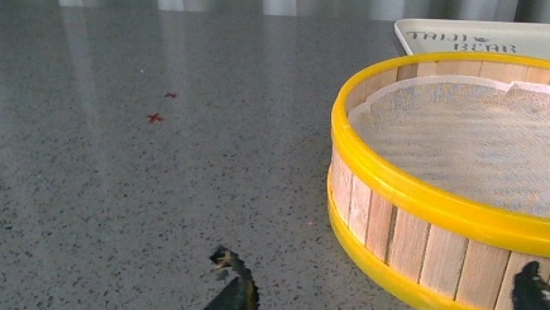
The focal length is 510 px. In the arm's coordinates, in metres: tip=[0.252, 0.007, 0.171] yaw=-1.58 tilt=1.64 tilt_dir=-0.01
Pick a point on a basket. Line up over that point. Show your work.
Basket: at (445, 249)
Going straight down, the gripper lands: below the image
Error right in the image: about 0.042 m
Error up in the image: about 0.105 m
Image right, in the arm's axes = (cos(yaw), sin(yaw)) = (cos(-1.58), sin(-1.58)) = (-0.009, -1.000)
Image up, in the arm's axes = (-sin(yaw), cos(yaw)) = (1.000, -0.009)
Move = error right * image right + error up * image up = 0.042 * (-0.009, -1.000) + 0.105 * (1.000, -0.009) = (0.105, -0.043) m
Target = tip + move = (0.252, 0.007) + (0.105, -0.043) = (0.357, -0.036) m
Distance to move = sqrt(0.105^2 + (-0.043)^2) = 0.113 m
Already lined up (within 0.02 m)? 0.113 >= 0.02, so no
